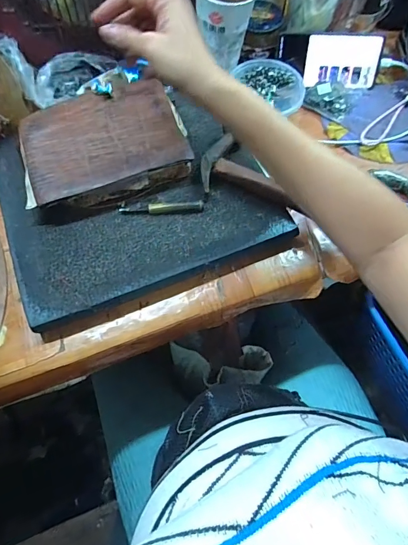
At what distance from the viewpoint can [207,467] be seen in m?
0.371

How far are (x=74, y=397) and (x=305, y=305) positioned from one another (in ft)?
2.306

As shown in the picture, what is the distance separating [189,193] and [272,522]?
0.369 metres

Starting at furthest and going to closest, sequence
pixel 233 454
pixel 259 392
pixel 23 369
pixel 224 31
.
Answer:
pixel 224 31
pixel 259 392
pixel 23 369
pixel 233 454

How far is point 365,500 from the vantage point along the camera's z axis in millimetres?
232

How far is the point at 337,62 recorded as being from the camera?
59.3cm

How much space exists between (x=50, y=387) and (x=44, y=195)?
0.784 ft

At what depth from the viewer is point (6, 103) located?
0.512 m

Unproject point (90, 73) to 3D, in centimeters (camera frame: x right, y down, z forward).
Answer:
(-17.8, -31.3, 58.8)

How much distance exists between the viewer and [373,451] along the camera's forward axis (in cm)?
28.1

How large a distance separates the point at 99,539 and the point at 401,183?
0.715m

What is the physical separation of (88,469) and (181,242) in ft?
2.834

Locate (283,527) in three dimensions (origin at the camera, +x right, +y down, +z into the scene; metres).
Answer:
(0.052, 0.168, 0.246)

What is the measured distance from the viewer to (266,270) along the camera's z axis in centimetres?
47.8

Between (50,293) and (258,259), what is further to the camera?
(258,259)

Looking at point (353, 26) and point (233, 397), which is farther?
point (353, 26)

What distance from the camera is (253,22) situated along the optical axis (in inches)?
22.58

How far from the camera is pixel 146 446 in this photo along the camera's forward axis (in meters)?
0.580

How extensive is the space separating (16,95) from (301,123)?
0.424 metres

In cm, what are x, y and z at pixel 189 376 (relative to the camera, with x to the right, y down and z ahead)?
(-2.8, 19.8, 70.7)

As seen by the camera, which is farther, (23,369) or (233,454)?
(23,369)

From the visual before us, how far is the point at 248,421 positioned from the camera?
16.23 inches

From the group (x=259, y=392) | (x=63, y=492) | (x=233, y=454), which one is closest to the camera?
(x=233, y=454)
